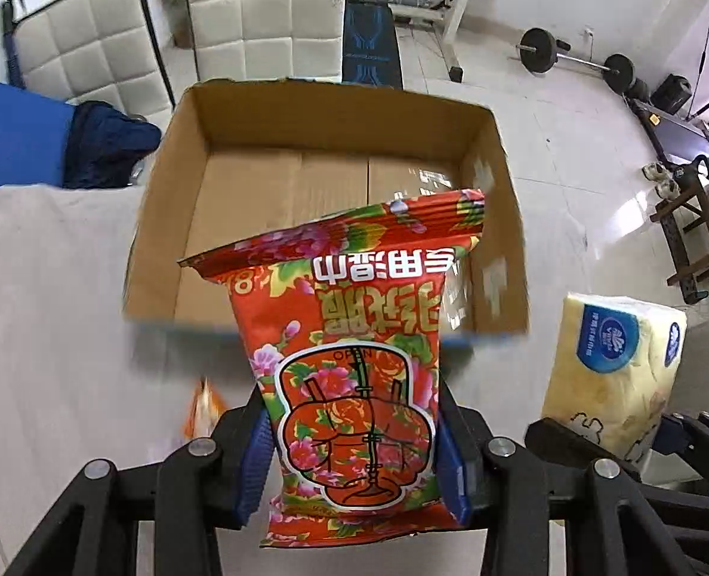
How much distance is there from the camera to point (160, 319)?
0.974 feet

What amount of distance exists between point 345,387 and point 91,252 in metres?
0.381

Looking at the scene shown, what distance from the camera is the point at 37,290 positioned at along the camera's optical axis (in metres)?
0.306

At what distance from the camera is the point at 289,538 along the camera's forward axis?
92mm

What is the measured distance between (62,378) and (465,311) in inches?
17.15

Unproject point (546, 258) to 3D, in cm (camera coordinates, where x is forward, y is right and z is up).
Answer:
(41.0, 23.9, 3.5)

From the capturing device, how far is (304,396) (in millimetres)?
92

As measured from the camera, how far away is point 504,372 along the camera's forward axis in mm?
353

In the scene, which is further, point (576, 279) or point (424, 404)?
point (576, 279)

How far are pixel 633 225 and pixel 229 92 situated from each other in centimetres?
177.4

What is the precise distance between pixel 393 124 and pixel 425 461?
0.333 meters

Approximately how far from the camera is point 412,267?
0.087 metres

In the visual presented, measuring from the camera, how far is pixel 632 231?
1.328m

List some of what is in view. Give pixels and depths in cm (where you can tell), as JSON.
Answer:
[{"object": "red flowered wet-wipe pack", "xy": [347, 353], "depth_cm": 9.0}, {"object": "orange snack bag", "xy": [203, 406], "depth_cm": 30.4}, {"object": "open cardboard box", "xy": [323, 132], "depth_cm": 35.7}, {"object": "tissue pack", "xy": [615, 370]}, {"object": "grey-cloth table", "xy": [6, 323]}]

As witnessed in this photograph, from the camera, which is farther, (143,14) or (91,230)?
(143,14)

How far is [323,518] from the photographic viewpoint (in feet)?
0.316

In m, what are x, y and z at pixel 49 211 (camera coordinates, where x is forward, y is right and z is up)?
(0.335, -0.383, 0.093)

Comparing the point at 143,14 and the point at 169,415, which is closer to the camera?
the point at 169,415
